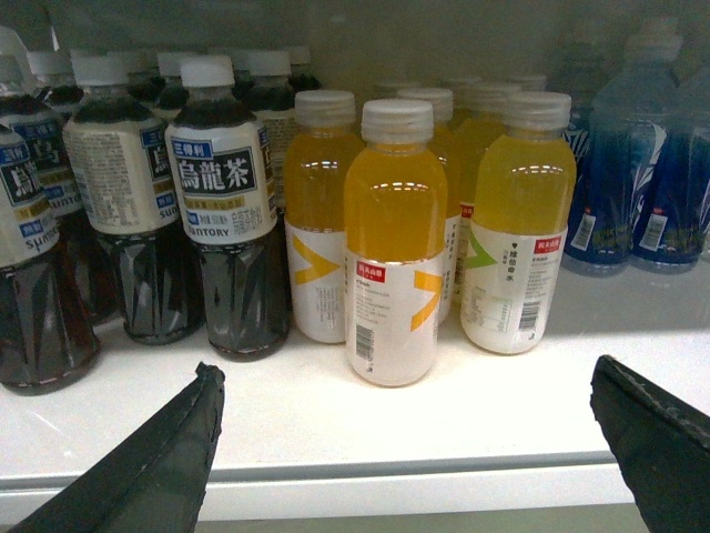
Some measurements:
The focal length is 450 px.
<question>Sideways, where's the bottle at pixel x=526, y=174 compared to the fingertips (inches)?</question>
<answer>3.5 inches to the right.</answer>
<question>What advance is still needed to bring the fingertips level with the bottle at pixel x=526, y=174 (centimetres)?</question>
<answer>Around 19.6 centimetres.</answer>
